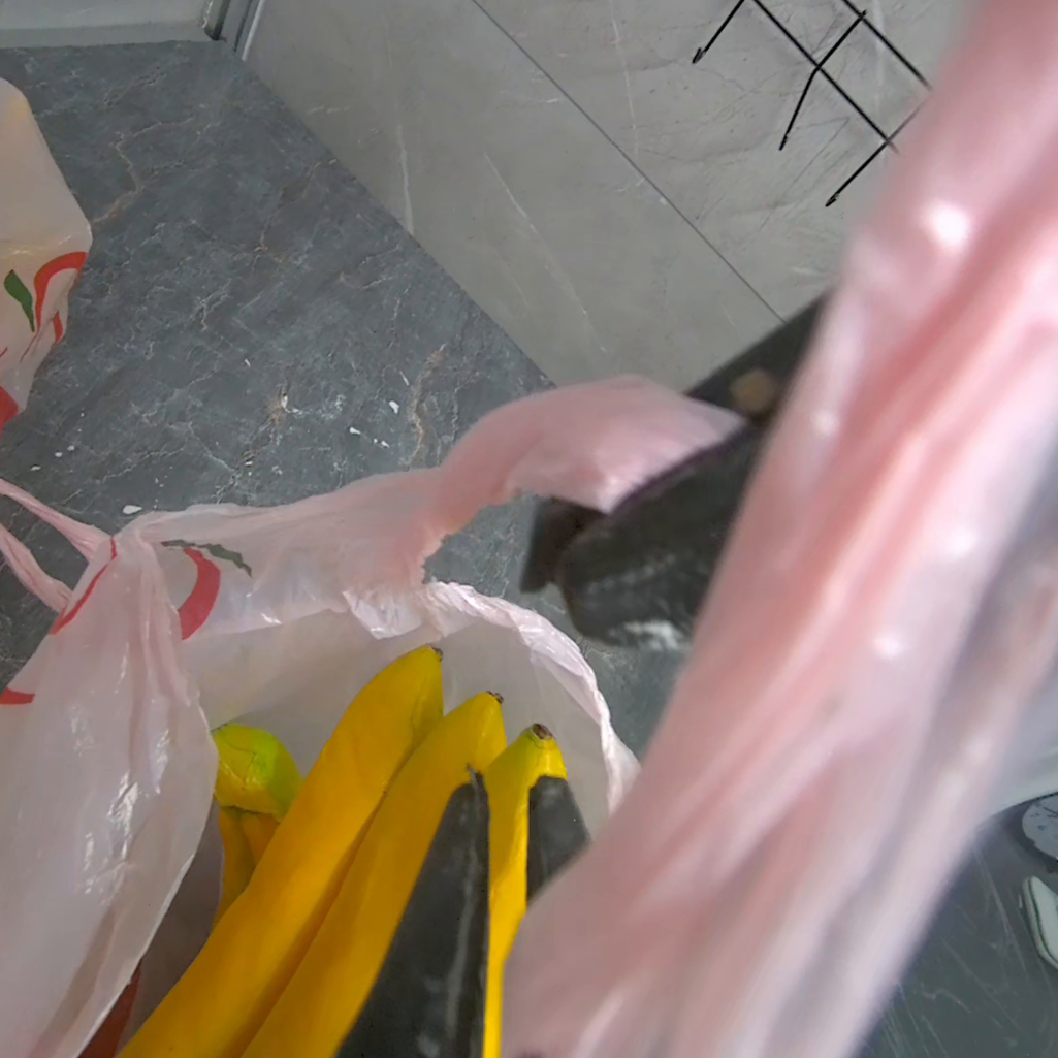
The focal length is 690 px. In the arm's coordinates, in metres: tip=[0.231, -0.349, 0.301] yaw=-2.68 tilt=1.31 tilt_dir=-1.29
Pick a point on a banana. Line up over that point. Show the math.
Banana: at (299, 1037)
Spot straight below the gripper: (109, 1053)
Error right in the picture ≈ -0.008 m, after correcting for the viewing angle (in raw pixels, the point is right of the landing spot)
Error up in the picture ≈ -0.017 m, after correcting for the viewing angle (in raw pixels, the point is above the landing spot)
Picture right, in the arm's axes = (cos(yaw), sin(yaw)) = (cos(-2.68), sin(-2.68)) = (-0.895, -0.445)
Picture up, in the arm's axes = (-sin(yaw), cos(yaw)) = (0.445, -0.895)
Move = error right * picture right + error up * picture up = -0.008 * (-0.895, -0.445) + (-0.017) * (0.445, -0.895) = (0.000, 0.019) m
Target = tip + move = (0.231, -0.349) + (0.000, 0.019) = (0.231, -0.330) m
Distance to move = sqrt(0.000^2 + 0.019^2) = 0.019 m
Already lined up (within 0.02 m)? 0.019 < 0.02, so yes
